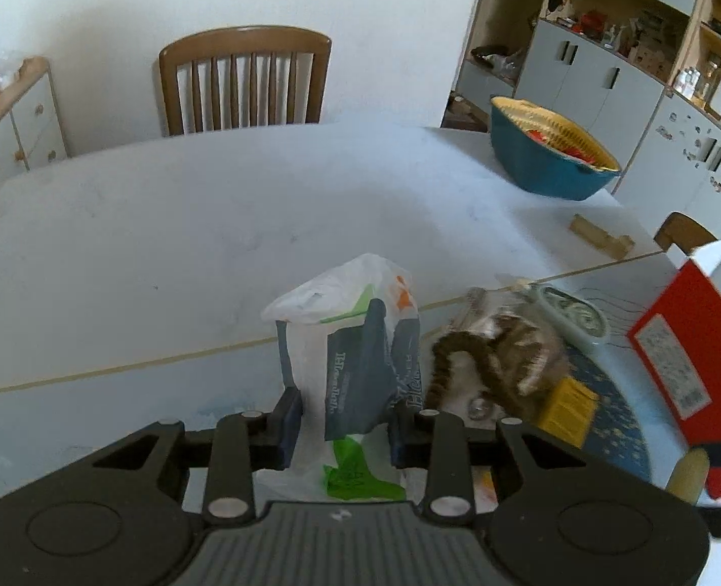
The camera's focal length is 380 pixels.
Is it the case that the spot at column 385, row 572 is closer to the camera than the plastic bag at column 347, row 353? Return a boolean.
True
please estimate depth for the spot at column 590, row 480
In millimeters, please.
62 mm.
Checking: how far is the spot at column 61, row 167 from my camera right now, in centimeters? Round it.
34 cm.
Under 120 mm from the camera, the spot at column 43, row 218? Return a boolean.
False
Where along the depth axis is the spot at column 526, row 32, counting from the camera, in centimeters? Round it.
218 cm.
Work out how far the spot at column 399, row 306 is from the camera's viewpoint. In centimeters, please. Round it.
14 cm.
